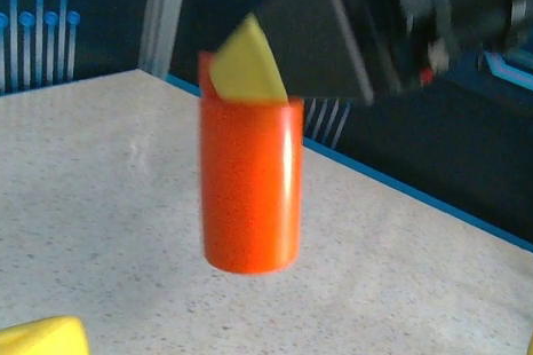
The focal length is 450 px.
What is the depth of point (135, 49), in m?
0.779
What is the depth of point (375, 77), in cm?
18.2
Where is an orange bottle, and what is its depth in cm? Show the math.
Pixel: (249, 141)
Edges: (200, 163), (301, 163)
Size in the image = 301 − 200 = 101 px
Physical size ≈ 4.9 cm
Depth = focal length × physical size / size in the image = 450 × 4.9 / 101 = 21.8 cm
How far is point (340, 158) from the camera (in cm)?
73.8
